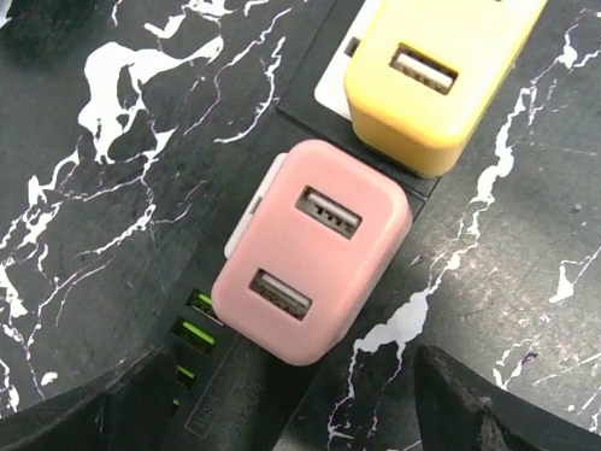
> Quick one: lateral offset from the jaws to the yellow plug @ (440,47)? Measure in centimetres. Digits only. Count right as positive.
+2.9
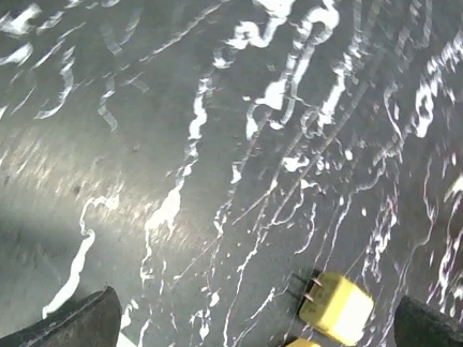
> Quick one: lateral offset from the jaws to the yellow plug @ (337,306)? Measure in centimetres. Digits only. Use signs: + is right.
+5.7
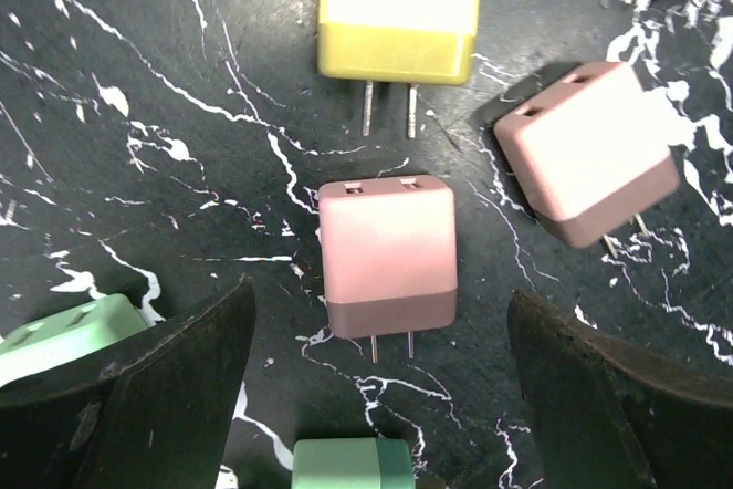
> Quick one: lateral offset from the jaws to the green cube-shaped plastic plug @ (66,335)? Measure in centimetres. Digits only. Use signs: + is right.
-9.0
